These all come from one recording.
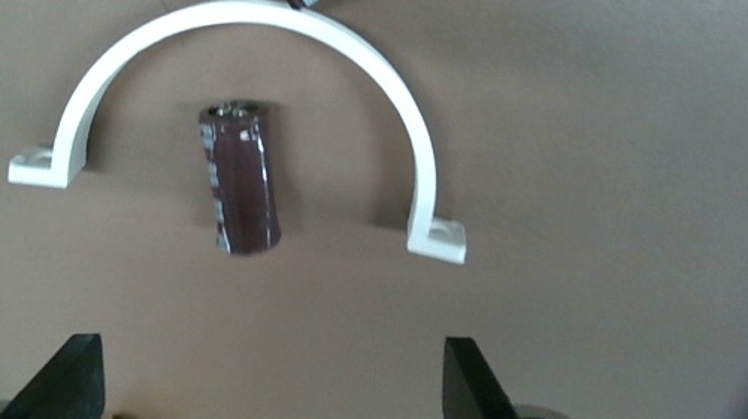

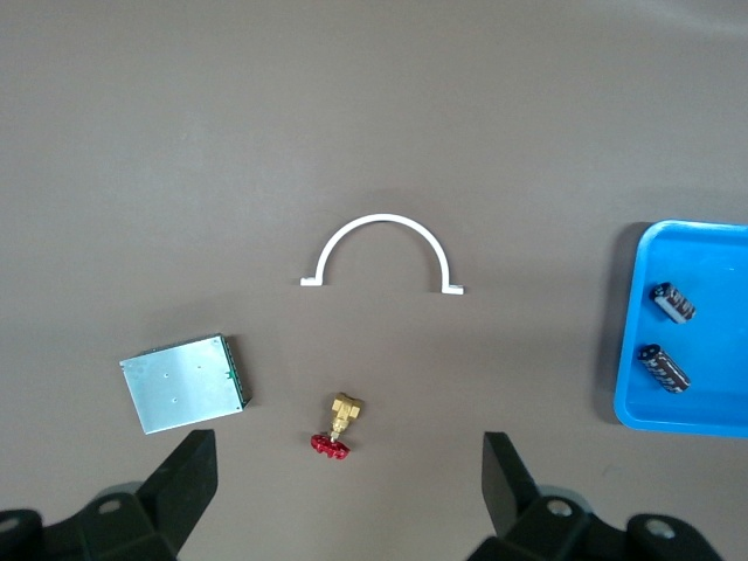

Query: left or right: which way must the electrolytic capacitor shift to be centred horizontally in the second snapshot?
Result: left
